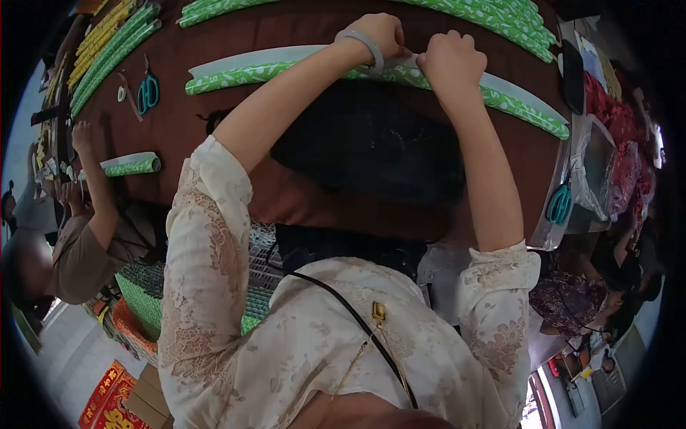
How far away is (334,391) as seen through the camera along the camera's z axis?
0.141 meters

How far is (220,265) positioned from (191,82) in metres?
0.327

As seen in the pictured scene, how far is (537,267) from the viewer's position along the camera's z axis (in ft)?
0.606

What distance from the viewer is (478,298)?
0.698ft

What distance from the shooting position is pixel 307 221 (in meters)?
0.367

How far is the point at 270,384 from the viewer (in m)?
0.135

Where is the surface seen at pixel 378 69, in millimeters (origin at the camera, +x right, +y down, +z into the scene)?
(47, -166, 201)

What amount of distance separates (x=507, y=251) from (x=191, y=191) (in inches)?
14.02

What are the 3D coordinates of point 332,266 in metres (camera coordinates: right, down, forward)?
(-0.006, 0.078, 0.353)

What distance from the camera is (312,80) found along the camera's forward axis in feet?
0.593

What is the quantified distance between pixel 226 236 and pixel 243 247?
0.094 feet

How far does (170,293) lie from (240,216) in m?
0.098

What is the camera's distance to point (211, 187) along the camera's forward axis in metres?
0.167

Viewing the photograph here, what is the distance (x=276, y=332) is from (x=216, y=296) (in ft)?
0.206

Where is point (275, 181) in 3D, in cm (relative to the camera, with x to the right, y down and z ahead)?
(-9.8, -6.0, 33.9)

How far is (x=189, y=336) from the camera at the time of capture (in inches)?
4.87

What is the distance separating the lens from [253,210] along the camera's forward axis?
0.379 metres
